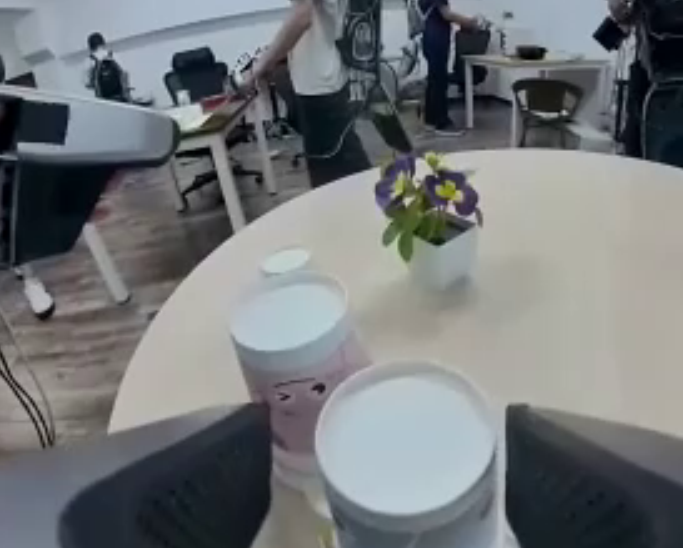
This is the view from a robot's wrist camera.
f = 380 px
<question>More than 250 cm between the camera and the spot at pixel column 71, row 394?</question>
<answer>No.</answer>
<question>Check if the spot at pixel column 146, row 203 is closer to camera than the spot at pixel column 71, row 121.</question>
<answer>No.</answer>
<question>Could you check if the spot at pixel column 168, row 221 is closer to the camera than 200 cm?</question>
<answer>No.</answer>
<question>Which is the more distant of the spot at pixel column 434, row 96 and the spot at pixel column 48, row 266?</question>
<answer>The spot at pixel column 434, row 96 is further away.</answer>
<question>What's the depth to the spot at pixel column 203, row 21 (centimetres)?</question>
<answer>It's roughly 376 cm from the lens.</answer>
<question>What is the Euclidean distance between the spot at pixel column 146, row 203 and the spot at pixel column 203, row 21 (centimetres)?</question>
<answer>approx 240 cm</answer>
